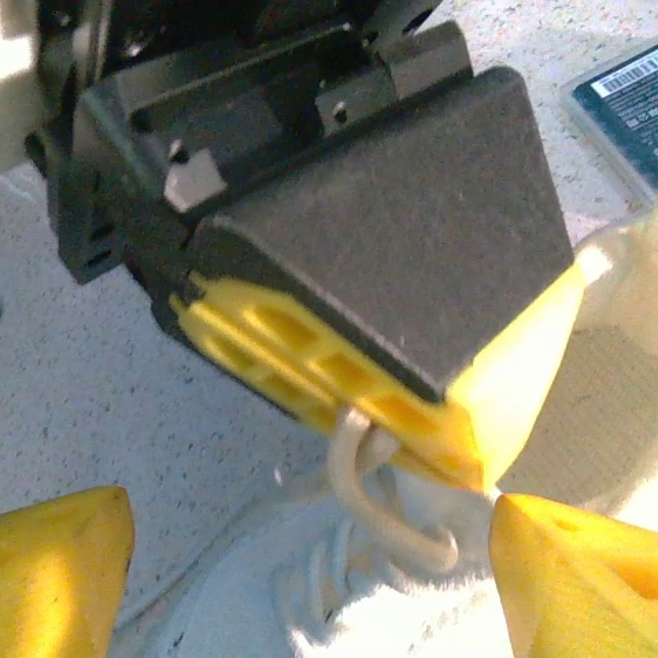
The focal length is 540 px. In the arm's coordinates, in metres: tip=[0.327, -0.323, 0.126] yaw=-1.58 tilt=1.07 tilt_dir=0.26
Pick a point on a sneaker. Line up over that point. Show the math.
Sneaker: pixel (377, 568)
Going straight down, the gripper lands at: (396, 558)
Gap right in the image: about -0.007 m
Gap up in the image: about -0.001 m
Image right, in the arm's axes = (cos(yaw), sin(yaw)) = (cos(-1.58), sin(-1.58)) = (-0.009, -1.000)
Image up, in the arm's axes = (-sin(yaw), cos(yaw)) = (1.000, -0.009)
Move = gap right * image right + gap up * image up = -0.007 * (-0.009, -1.000) + (-0.001) * (1.000, -0.009) = (-0.001, 0.007) m
Goal = tip + move = (0.327, -0.323) + (-0.001, 0.007) = (0.326, -0.316) m
Distance to move = sqrt((-0.001)^2 + 0.007^2) = 0.007 m
Already lined up (within 0.02 m)? 0.007 < 0.02, so yes
